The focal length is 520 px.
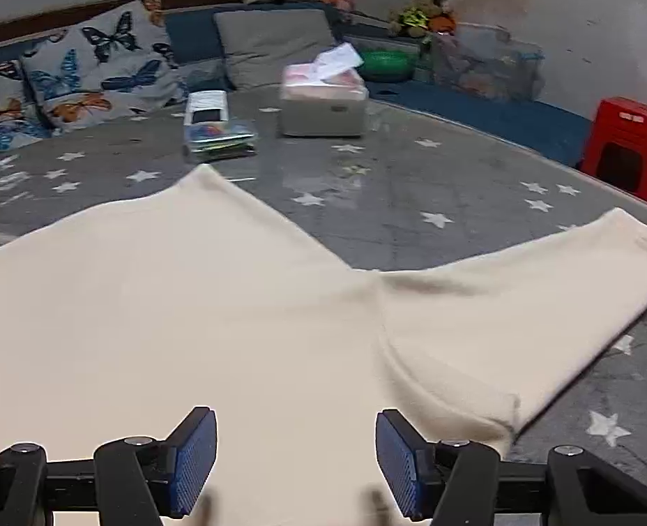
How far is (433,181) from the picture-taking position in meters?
0.430

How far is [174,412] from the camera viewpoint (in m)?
0.201

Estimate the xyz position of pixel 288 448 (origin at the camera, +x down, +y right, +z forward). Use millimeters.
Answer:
(70, -13, 188)

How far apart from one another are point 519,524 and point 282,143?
415mm

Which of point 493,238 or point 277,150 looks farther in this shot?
point 277,150

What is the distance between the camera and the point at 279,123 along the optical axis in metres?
0.566

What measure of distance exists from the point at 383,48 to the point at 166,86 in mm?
1023

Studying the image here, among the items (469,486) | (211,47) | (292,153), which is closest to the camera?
(469,486)

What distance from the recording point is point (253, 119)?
577 millimetres

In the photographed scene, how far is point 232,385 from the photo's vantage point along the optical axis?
0.704 ft

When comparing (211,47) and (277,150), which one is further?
(211,47)

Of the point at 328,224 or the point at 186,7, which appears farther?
the point at 186,7

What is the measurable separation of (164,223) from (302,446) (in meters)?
0.201

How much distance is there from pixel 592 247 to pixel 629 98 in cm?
185.1

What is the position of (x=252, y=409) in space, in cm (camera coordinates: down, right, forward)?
(5.9, -2.9, 20.3)

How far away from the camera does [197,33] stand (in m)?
2.082

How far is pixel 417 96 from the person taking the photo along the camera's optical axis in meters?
1.929

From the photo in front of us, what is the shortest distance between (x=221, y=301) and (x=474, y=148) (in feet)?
1.153

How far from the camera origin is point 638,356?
240 millimetres

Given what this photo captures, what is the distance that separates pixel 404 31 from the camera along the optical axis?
7.517 ft

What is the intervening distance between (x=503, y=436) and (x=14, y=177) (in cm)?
48.7

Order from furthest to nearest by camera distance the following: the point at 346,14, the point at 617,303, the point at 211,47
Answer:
the point at 346,14 → the point at 211,47 → the point at 617,303

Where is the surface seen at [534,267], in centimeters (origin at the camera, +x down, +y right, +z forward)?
(0.2, 12.8, 29.6)
